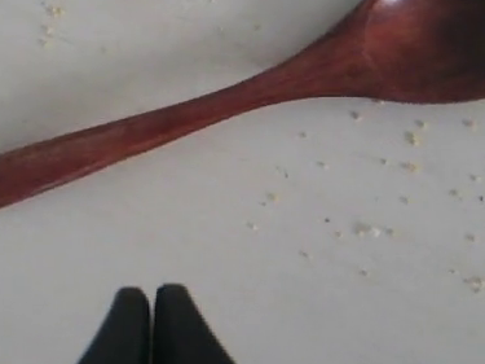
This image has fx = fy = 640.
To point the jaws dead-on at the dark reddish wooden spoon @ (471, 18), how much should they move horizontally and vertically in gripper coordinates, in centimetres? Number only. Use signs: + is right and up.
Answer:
8.3, 4.9
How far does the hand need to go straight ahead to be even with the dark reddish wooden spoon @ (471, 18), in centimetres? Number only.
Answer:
6.6
